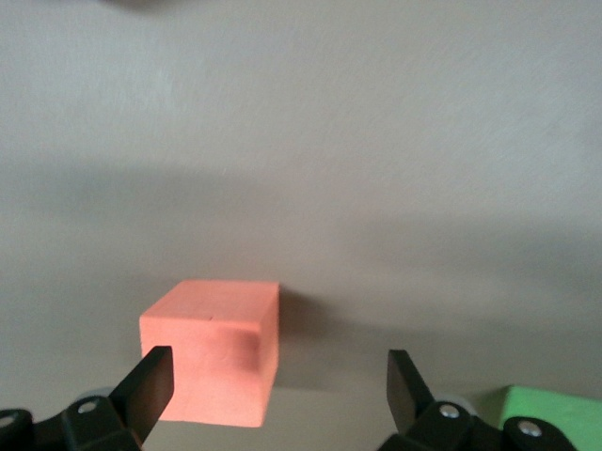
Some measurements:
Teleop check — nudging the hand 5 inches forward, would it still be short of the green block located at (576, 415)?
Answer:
No
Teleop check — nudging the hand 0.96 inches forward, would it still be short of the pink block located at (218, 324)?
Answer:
No
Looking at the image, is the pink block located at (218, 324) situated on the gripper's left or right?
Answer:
Left
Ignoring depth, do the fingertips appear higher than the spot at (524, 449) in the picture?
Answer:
Yes
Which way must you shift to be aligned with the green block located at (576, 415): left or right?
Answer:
Right
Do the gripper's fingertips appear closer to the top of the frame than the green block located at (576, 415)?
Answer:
Yes
